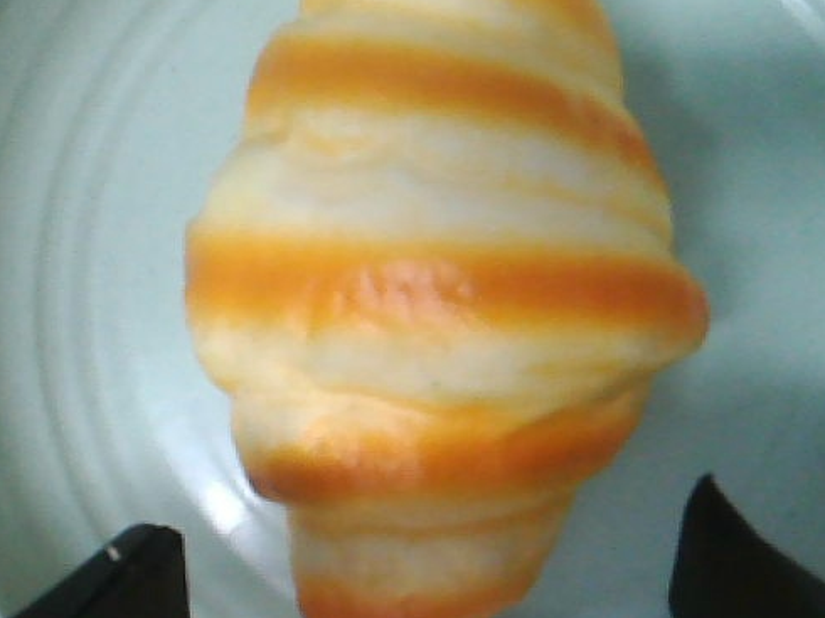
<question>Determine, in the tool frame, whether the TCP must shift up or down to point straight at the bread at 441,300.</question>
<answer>Up</answer>
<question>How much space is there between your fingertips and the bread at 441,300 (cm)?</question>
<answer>4.0 cm</answer>
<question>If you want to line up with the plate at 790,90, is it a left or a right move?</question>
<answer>Right</answer>
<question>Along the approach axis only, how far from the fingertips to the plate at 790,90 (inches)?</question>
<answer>2.4 in</answer>
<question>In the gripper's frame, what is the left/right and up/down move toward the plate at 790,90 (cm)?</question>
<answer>Right by 6.6 cm / up by 6.2 cm</answer>
